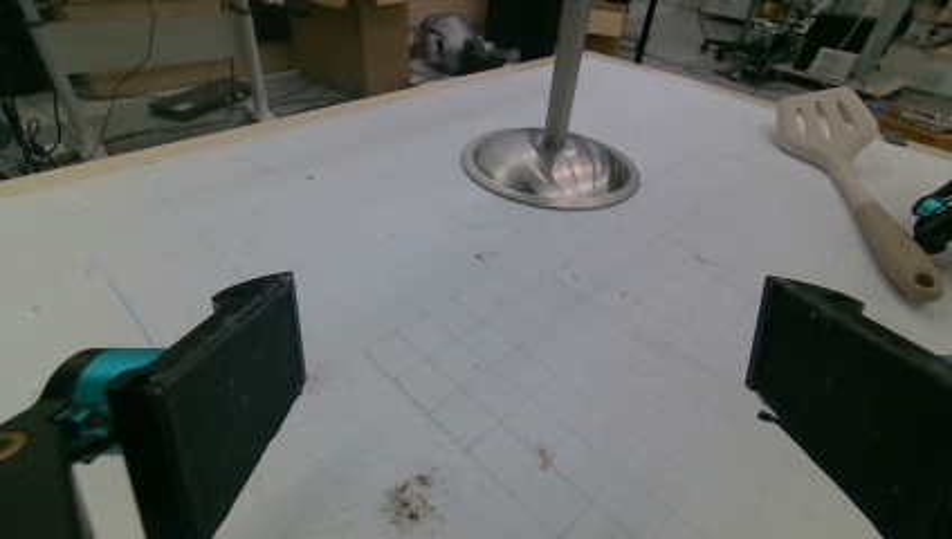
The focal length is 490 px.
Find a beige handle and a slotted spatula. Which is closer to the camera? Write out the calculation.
Beige handle: at (908, 263), depth ≈ 31.1 cm
Slotted spatula: at (827, 129), depth ≈ 47.5 cm
Comparison: 31.1 < 47.5
Closer: beige handle
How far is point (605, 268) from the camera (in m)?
0.306
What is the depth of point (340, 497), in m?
0.180
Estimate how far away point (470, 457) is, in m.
0.197
